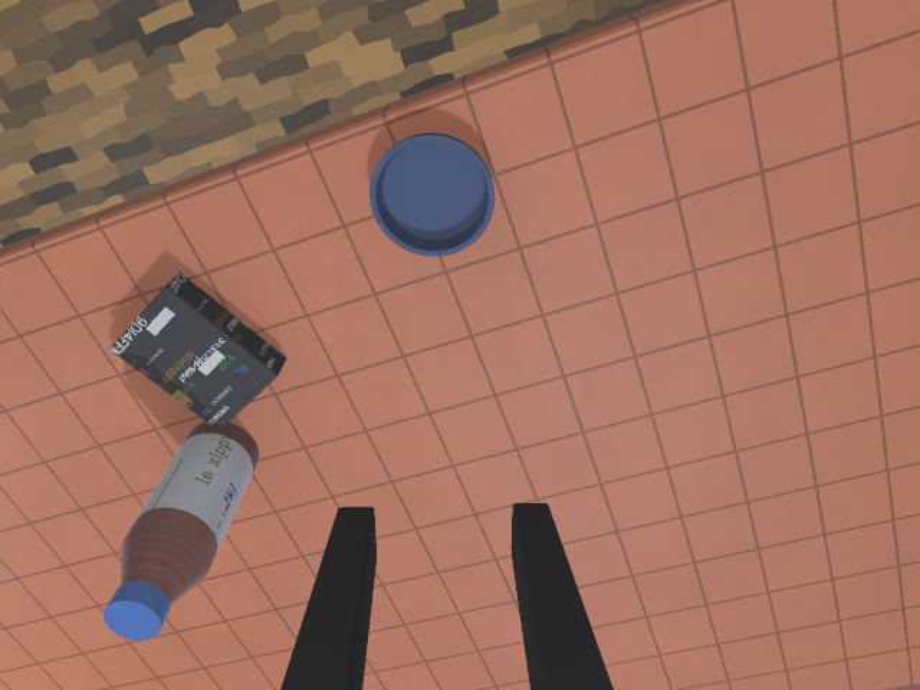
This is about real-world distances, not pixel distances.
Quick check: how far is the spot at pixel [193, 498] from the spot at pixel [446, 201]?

227 millimeters

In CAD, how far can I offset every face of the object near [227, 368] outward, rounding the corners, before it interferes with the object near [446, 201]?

113 millimeters

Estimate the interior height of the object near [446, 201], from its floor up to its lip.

12 millimeters

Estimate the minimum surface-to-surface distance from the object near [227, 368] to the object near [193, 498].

8 millimeters

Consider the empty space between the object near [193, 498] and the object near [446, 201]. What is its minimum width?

181 millimeters

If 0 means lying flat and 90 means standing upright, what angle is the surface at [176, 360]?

0°

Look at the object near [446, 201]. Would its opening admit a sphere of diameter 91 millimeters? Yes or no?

no

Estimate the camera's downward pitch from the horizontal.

61°

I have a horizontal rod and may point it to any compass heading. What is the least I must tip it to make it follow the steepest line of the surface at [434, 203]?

0°

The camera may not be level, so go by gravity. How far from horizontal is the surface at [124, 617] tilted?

0°

